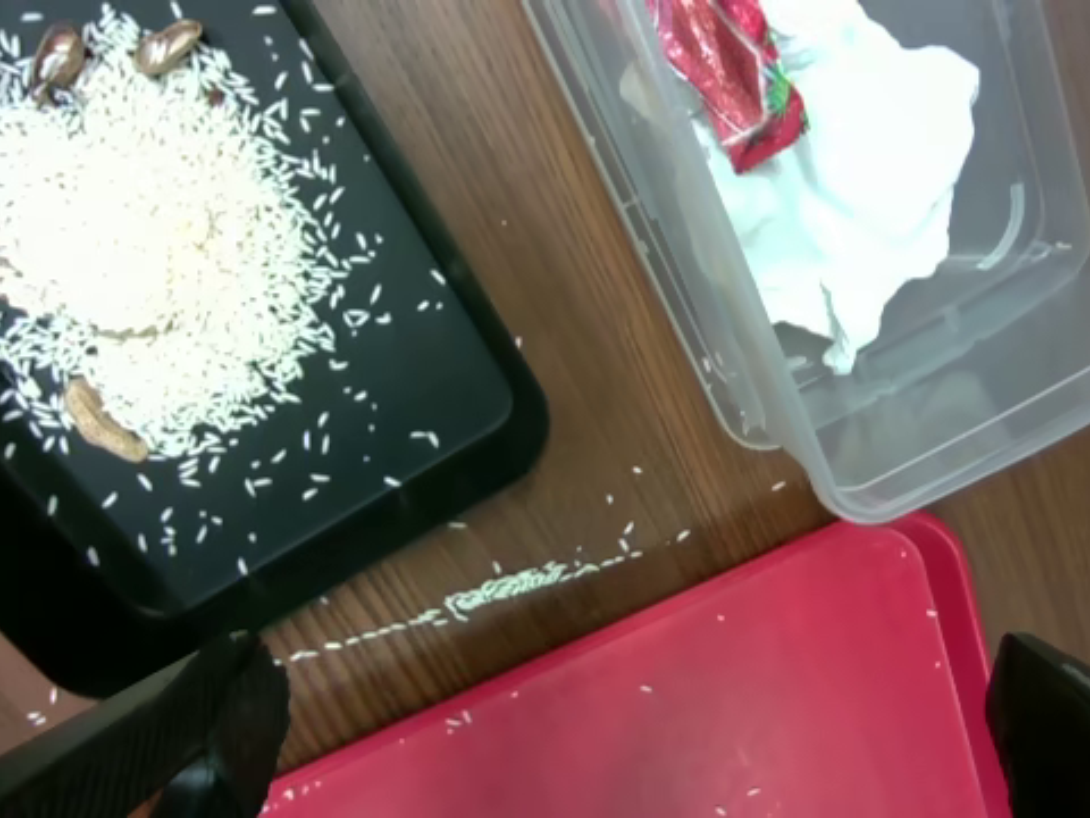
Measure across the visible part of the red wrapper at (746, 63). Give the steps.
Real size ≈ 2.9 cm
Endpoints: (693, 87), (776, 50)
Size in pixels = √((776 - 693)² + (87 - 50)²) = 91 px
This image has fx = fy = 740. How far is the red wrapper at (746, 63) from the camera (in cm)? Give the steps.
Distance = focal length · real size / size in pixels = 740 · 2.9 / 91 = 23.6 cm
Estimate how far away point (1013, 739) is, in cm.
8.9
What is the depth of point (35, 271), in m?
0.246
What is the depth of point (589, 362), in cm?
29.8
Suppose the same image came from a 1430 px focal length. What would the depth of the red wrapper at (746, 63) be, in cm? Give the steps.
Distance = focal length · real size / size in pixels = 1430 · 2.9 / 91 = 45.6 cm
